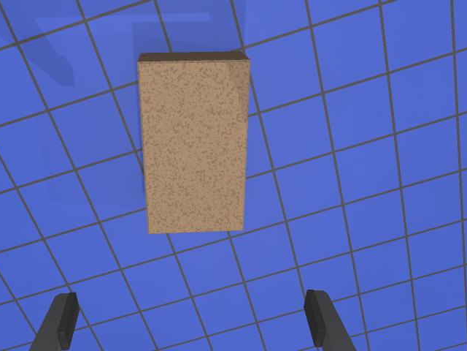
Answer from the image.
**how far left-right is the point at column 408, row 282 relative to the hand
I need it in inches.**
5.1 inches right

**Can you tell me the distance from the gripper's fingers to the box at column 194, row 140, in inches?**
approx. 3.0 inches

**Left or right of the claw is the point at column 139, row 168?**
left

